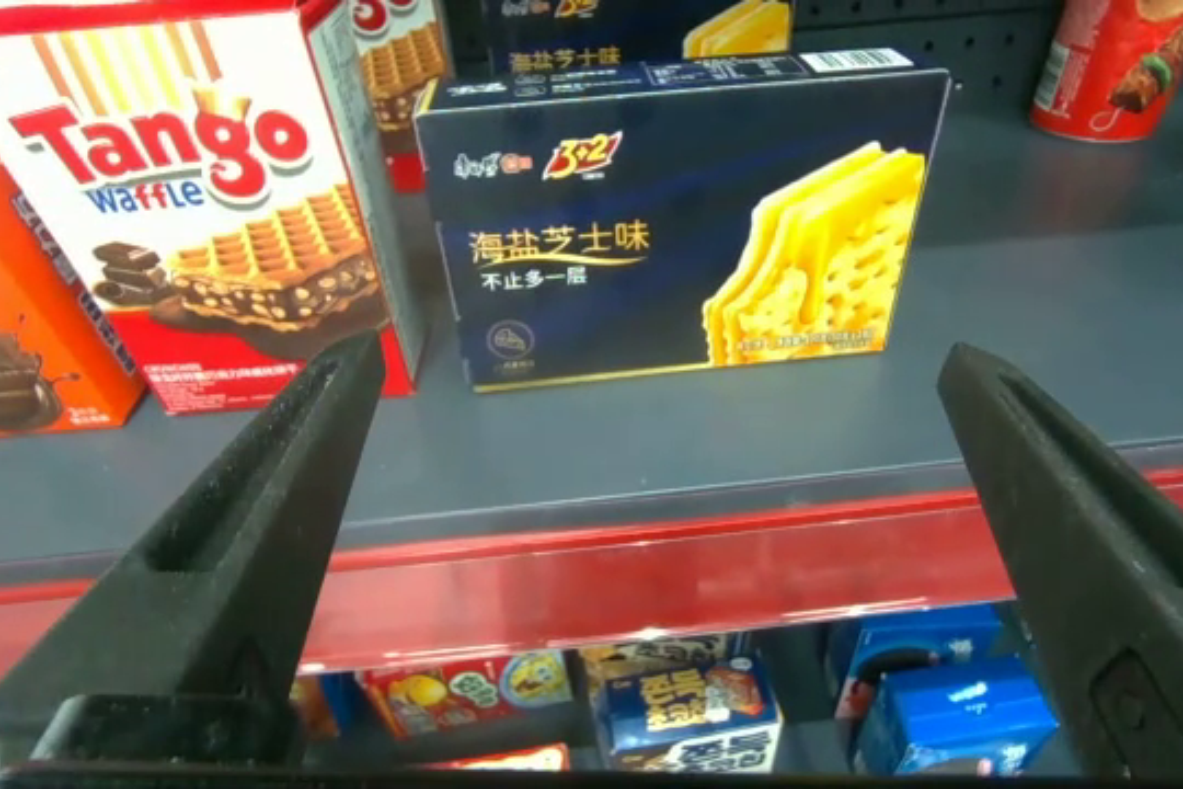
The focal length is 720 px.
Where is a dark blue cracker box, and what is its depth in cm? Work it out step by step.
Position in the image: (544, 33)
Opposite edges: (485, 37), (789, 37)
Size in the image = 789 − 485 = 304 px
Real size ≈ 15.5 cm
Distance from the camera = focal length × real size / size in the image = 720 × 15.5 / 304 = 36.7 cm
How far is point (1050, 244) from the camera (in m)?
0.307
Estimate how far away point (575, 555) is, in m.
0.211
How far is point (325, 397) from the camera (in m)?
0.107
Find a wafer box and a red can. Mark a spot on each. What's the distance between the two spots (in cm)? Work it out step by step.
Wafer box: at (675, 200), depth ≈ 21.5 cm
Red can: at (1127, 40), depth ≈ 35.2 cm
Difference across the image ≈ 26.5 cm
Depth difference = 35.2 − 21.5 = 13.7 cm
Total distance = √(difference across the image² + depth difference²) = √(26.5² + 13.7²) = 29.8 cm
